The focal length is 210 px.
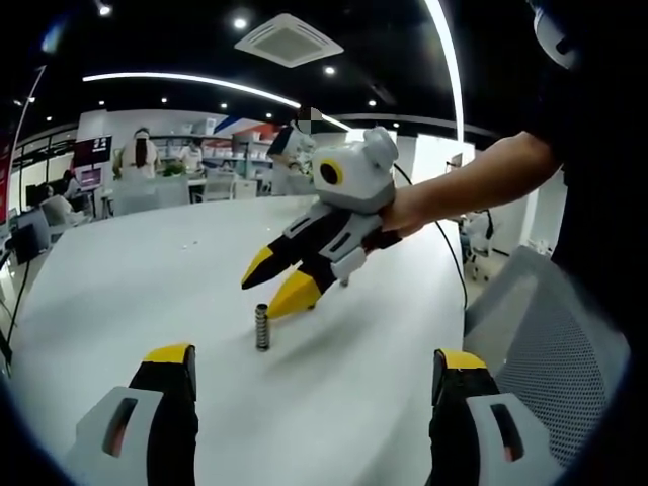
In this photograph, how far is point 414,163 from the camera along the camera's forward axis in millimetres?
4494

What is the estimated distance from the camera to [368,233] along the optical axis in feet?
0.64

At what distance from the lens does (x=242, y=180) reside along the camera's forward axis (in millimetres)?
2916

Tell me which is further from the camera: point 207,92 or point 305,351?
point 207,92

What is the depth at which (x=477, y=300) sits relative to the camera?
1.047 ft

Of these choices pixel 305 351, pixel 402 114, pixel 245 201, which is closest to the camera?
pixel 305 351

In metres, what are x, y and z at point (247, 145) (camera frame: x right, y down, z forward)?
(-1.356, -1.936, 3.461)

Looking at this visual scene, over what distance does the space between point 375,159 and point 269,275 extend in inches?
5.88

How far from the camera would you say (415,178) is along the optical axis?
4547 mm

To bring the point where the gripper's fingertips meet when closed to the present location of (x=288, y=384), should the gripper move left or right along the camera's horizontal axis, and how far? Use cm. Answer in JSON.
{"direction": "left", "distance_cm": 3.5}

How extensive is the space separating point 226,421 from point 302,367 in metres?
0.10

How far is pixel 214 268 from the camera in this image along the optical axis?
1.224 ft

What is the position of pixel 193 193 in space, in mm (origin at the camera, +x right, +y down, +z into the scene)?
(-1811, -800, 2597)

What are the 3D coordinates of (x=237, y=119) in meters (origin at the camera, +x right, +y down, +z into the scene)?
(-1.971, -3.071, 4.106)

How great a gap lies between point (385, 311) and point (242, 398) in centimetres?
23.8

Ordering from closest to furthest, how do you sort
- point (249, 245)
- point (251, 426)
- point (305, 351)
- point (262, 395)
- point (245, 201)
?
point (251, 426), point (262, 395), point (305, 351), point (249, 245), point (245, 201)

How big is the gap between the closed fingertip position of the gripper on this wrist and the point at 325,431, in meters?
0.09

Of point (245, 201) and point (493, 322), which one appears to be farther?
point (245, 201)

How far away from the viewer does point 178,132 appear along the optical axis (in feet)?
10.48

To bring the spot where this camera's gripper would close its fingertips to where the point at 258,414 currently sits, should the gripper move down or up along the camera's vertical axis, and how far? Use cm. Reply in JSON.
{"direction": "down", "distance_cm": 8.2}

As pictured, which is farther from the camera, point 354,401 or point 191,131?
point 191,131

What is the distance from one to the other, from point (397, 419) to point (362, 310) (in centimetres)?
18.3

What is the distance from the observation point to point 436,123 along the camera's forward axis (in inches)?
145.44

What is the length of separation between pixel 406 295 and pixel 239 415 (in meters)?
0.33

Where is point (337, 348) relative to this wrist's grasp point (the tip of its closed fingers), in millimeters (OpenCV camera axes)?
(16, 56, 114)

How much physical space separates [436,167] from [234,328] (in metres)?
5.24

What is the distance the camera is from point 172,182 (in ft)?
3.11
